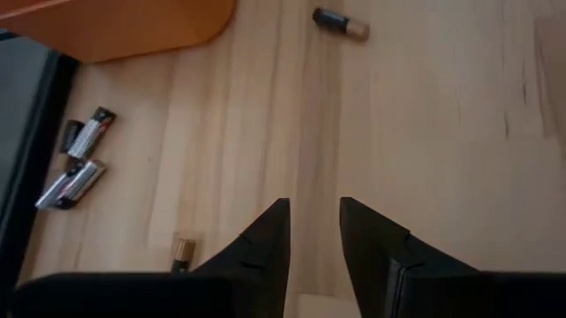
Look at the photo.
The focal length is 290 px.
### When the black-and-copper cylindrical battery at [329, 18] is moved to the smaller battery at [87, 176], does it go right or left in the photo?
left

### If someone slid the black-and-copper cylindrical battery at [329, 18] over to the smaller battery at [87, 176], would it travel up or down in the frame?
down

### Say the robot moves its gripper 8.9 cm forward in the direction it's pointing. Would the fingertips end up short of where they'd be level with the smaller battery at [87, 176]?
Yes

